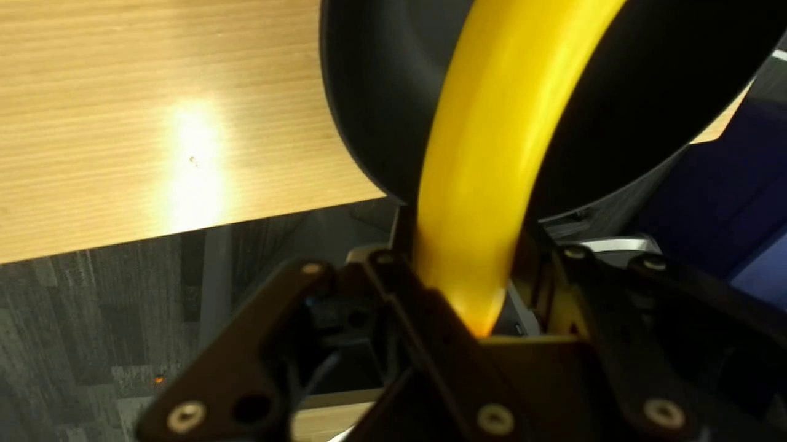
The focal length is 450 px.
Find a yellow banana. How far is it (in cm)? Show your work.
Position in the image: (511, 111)
Opposite edges: (433, 121), (541, 164)
Span in pixels = √((541 − 433)² + (164 − 121)²) = 116 px
Physical span ≈ 3.3 cm
Distance = focal length × physical span ÷ span in pixels = 450 × 3.3 ÷ 116 = 12.8 cm
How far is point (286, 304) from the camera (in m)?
0.104
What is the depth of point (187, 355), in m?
1.411
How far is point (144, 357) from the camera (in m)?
1.380
